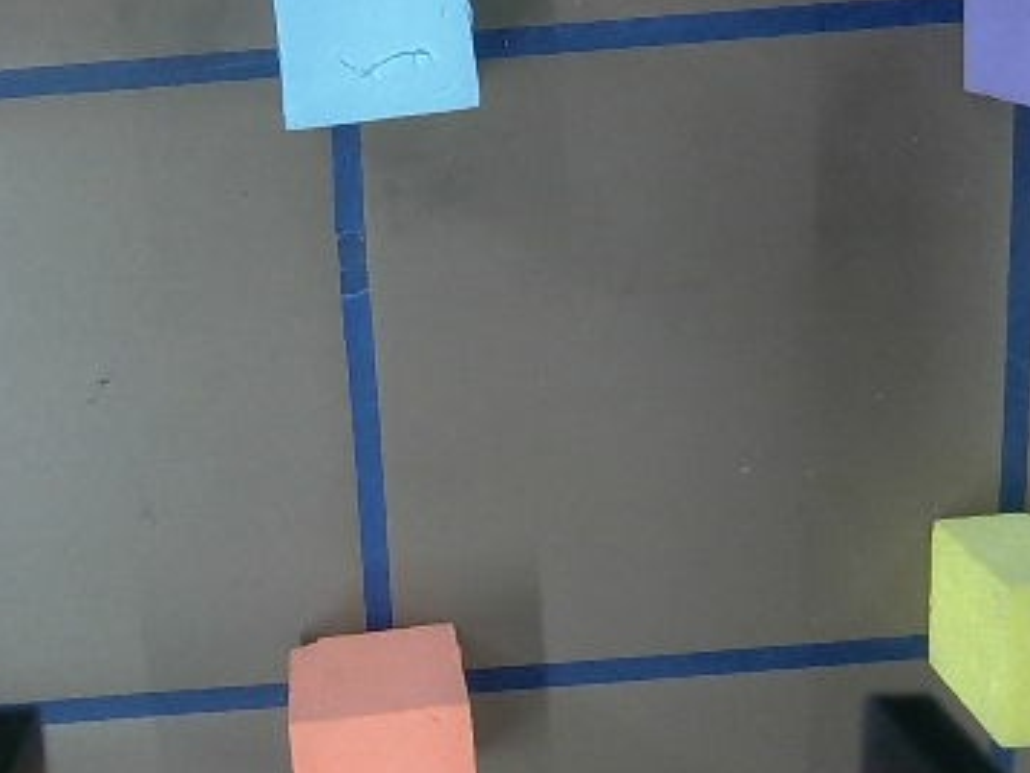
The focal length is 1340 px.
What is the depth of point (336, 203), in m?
0.470
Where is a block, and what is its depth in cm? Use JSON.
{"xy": [382, 736], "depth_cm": 44.8}
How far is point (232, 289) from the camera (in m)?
0.476
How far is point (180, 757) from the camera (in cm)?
51.5
